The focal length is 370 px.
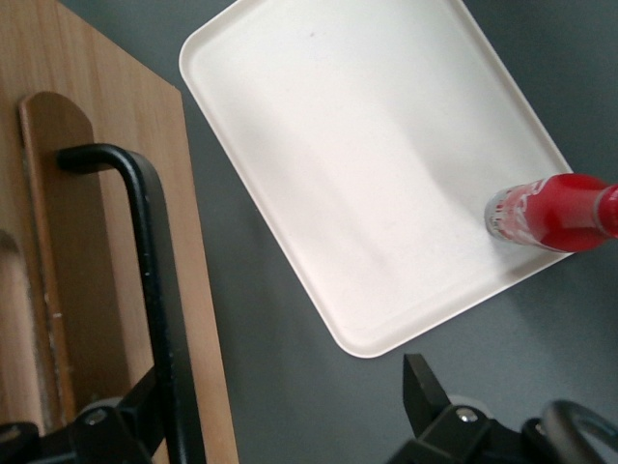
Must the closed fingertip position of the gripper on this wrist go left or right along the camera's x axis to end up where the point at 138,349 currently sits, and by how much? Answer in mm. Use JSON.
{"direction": "left", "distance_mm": 66}

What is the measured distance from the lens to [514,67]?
0.35 metres

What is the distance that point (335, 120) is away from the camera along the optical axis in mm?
380

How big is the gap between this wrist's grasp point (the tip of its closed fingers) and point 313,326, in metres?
0.24

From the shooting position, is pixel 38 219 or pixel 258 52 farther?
pixel 258 52

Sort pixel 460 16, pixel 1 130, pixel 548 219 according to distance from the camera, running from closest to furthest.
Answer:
pixel 1 130, pixel 548 219, pixel 460 16

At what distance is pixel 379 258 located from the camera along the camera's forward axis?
14.90 inches

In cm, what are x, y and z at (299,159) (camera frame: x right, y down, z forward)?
(-1.4, -7.6, 38.8)

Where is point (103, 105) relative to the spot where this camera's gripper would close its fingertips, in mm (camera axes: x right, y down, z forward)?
(-87, -112, 15)

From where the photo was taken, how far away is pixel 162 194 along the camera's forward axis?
5.28 inches

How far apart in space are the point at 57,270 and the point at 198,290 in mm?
105

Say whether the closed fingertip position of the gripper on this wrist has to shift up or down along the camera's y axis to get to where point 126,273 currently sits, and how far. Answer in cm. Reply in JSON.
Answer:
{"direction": "up", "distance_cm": 3.6}

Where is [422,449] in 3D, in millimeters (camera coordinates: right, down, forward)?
(23, 45, 76)

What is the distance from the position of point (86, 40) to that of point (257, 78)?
240 millimetres

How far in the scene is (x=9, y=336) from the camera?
0.12 m

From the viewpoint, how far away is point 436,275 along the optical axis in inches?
14.55

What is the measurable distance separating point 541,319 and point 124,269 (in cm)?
36.5

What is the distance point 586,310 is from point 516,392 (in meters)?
0.10

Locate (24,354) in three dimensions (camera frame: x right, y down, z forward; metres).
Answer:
(-0.091, 0.038, 0.116)

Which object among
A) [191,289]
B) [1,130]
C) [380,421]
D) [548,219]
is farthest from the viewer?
[380,421]

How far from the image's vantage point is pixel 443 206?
36.6 centimetres

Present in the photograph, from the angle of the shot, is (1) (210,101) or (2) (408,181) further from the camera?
(1) (210,101)

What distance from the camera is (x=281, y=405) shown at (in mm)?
404

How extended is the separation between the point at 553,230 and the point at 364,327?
204 mm

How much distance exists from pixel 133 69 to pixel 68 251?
12.1cm

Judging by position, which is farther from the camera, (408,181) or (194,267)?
(408,181)

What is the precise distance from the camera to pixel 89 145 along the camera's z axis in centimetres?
13.1
